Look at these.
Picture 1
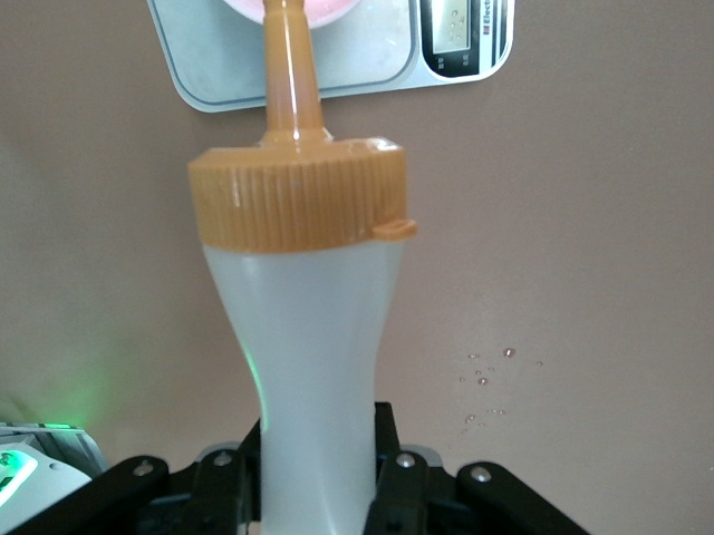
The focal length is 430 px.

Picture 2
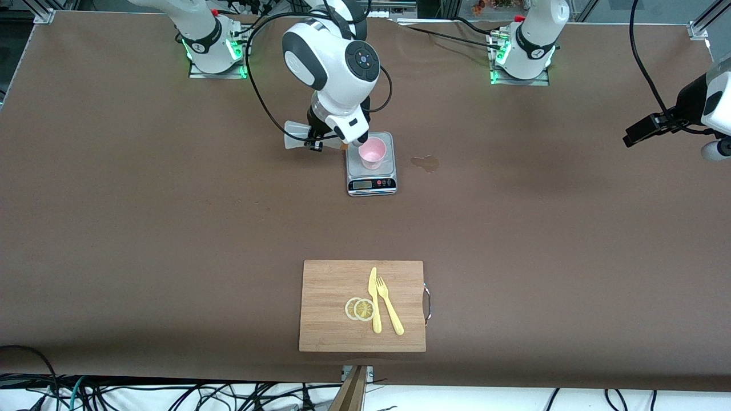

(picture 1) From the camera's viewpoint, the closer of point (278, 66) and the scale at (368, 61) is point (278, 66).
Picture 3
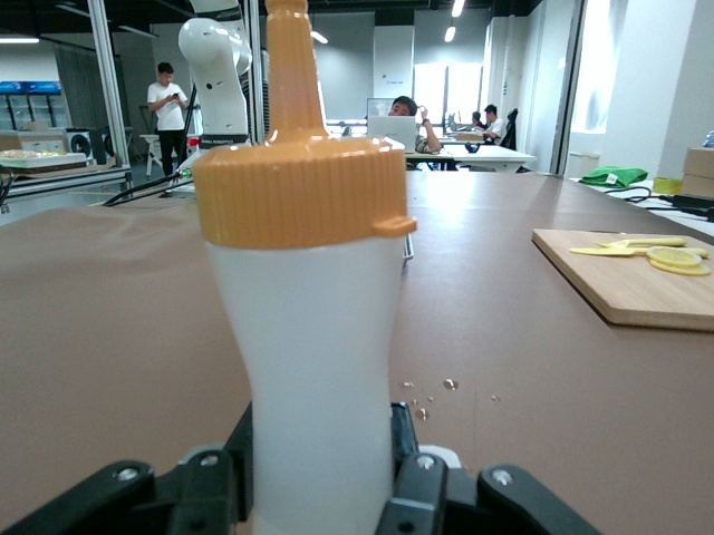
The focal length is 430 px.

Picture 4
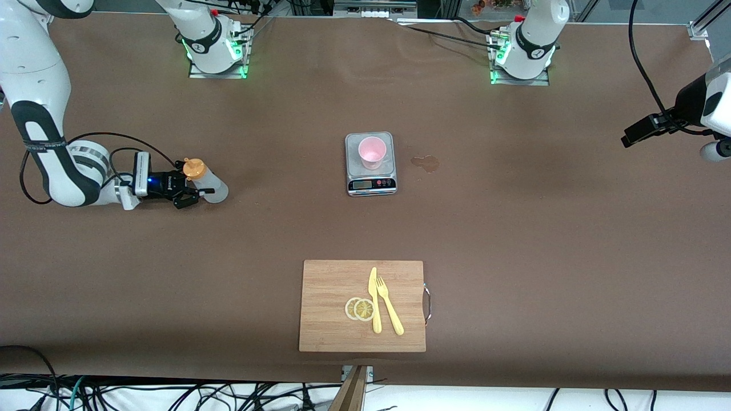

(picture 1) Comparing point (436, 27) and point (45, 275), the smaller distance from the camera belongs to point (436, 27).
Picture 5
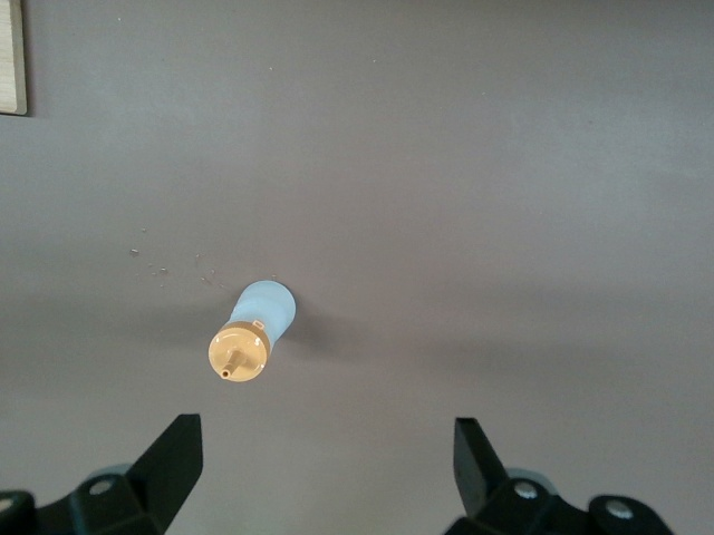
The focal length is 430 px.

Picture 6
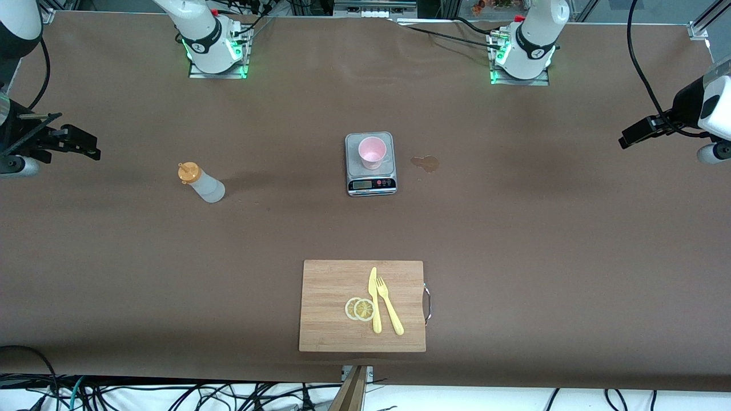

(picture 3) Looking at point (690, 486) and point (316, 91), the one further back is point (690, 486).
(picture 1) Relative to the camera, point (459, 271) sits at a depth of thirty-five centimetres.
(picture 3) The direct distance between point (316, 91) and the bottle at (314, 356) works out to six centimetres.
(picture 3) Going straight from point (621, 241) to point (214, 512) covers sixty-four centimetres.
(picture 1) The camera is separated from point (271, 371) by nine centimetres.
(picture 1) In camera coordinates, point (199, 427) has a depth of forty-eight centimetres.
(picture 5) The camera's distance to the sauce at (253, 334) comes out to thirty-nine centimetres.
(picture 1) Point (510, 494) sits ten centimetres from the camera.
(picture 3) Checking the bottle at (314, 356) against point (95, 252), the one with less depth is the bottle at (314, 356).
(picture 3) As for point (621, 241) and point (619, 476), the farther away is point (621, 241).
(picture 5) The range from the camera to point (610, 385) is fifty-seven centimetres.
